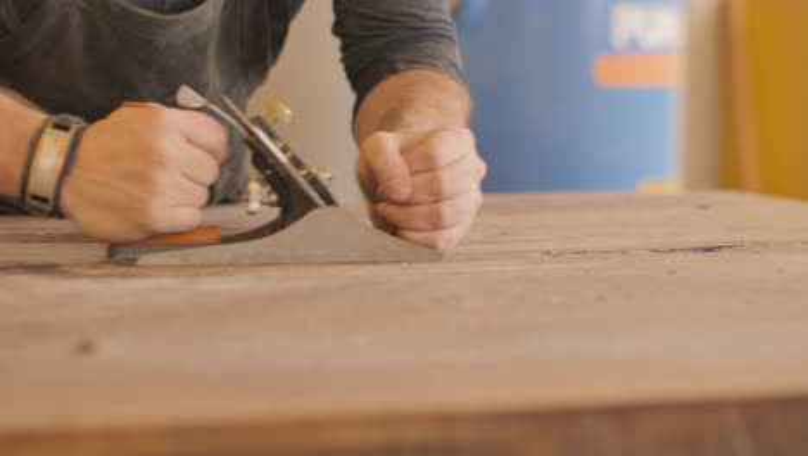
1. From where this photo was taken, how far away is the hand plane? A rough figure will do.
903 mm.
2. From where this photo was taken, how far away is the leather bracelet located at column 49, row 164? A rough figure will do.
909 mm.
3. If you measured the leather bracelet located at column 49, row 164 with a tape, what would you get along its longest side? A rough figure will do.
73 mm.
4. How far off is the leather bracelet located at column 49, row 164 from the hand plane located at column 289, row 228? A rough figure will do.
175 mm.
